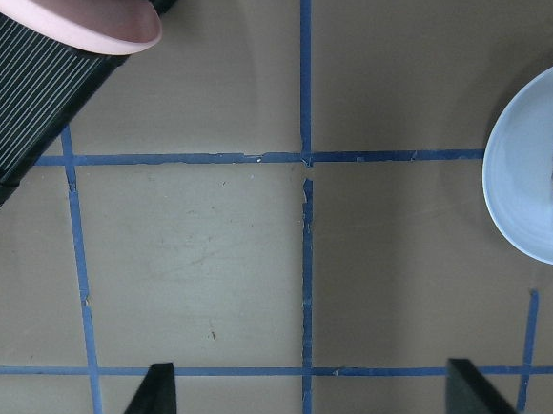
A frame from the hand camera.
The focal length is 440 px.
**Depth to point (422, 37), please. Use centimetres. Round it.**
about 42 centimetres

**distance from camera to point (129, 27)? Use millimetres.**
about 323 millimetres

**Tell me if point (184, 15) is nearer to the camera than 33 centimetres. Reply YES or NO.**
NO

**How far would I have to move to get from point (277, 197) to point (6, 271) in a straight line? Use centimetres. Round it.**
about 30 centimetres

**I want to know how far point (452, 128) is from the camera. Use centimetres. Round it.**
about 43 centimetres

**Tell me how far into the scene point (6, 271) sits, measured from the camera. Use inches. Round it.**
about 19 inches

